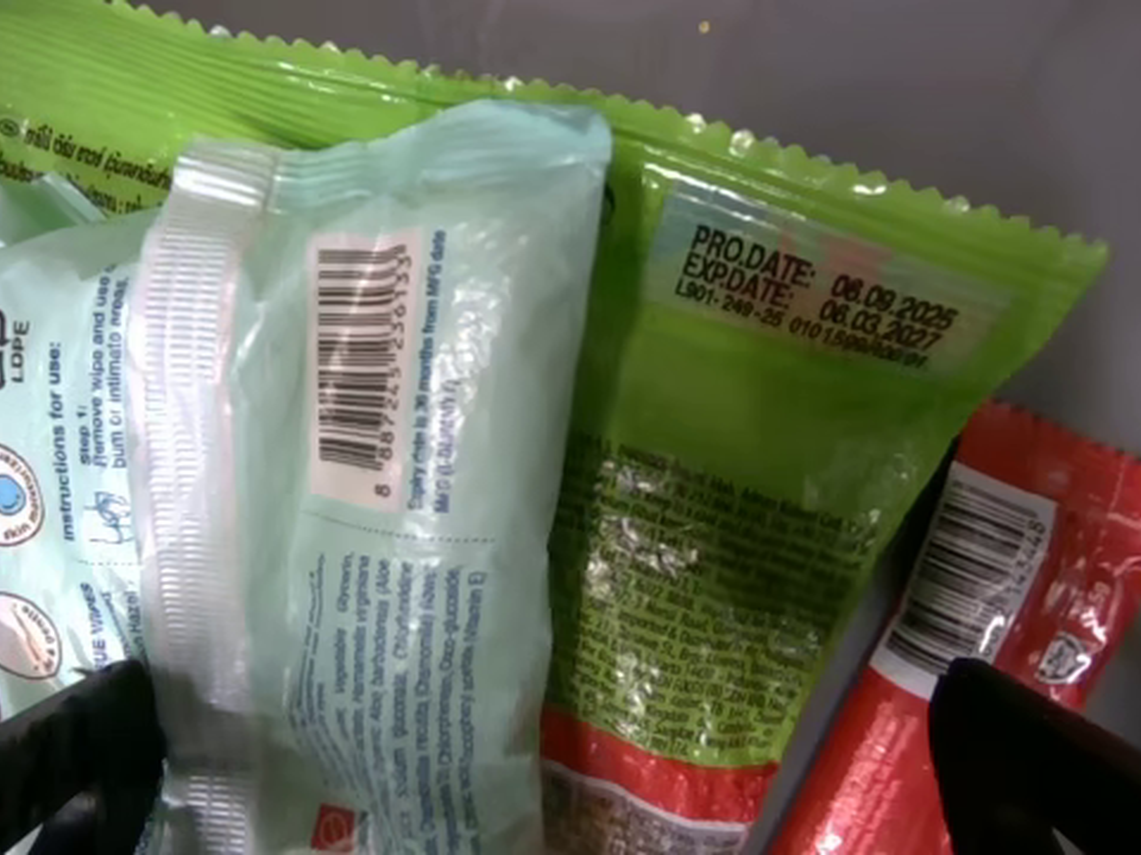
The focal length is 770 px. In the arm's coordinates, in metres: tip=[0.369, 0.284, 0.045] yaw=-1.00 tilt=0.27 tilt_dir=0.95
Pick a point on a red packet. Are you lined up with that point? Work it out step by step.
Red packet: pixel (1063, 526)
Where the gripper would land: (542, 701)
Error right in the image ~ 0.069 m
Error up in the image ~ 0.019 m
Image right, in the arm's axes = (cos(yaw), sin(yaw)) = (cos(-1.00), sin(-1.00)) = (0.540, -0.841)
Image up, in the arm's axes = (-sin(yaw), cos(yaw)) = (0.841, 0.540)
Move = error right * image right + error up * image up = 0.069 * (0.540, -0.841) + 0.019 * (0.841, 0.540) = (0.053, -0.048) m
Goal = tip + move = (0.369, 0.284) + (0.053, -0.048) = (0.422, 0.236) m
Distance to move = sqrt(0.053**2 + (-0.048)**2) = 0.072 m
Lined up (within 0.02 m)? 0.072 >= 0.02, so no
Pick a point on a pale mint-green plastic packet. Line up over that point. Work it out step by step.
Pale mint-green plastic packet: pixel (362, 295)
Where the gripper would land: (542, 701)
Error right in the image ~ -0.016 m
Error up in the image ~ 0.049 m
Image right, in the arm's axes = (cos(yaw), sin(yaw)) = (cos(-1.00), sin(-1.00)) = (0.540, -0.841)
Image up, in the arm's axes = (-sin(yaw), cos(yaw)) = (0.841, 0.540)
Move = error right * image right + error up * image up = -0.016 * (0.540, -0.841) + 0.049 * (0.841, 0.540) = (0.033, 0.040) m
Goal = tip + move = (0.369, 0.284) + (0.033, 0.040) = (0.402, 0.324) m
Distance to move = sqrt(0.033**2 + 0.040**2) = 0.052 m
Lined up before moving (within 0.02 m)? 0.052 >= 0.02, so no
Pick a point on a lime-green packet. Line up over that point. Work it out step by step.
Lime-green packet: pixel (826, 300)
Where the gripper would land: (542, 701)
Error right in the image ~ 0.030 m
Error up in the image ~ 0.049 m
Image right, in the arm's axes = (cos(yaw), sin(yaw)) = (cos(-1.00), sin(-1.00)) = (0.540, -0.841)
Image up, in the arm's axes = (-sin(yaw), cos(yaw)) = (0.841, 0.540)
Move = error right * image right + error up * image up = 0.030 * (0.540, -0.841) + 0.049 * (0.841, 0.540) = (0.057, 0.001) m
Goal = tip + move = (0.369, 0.284) + (0.057, 0.001) = (0.426, 0.285) m
Distance to move = sqrt(0.057**2 + 0.001**2) = 0.057 m
Lined up before moving (within 0.02 m)? 0.057 >= 0.02, so no
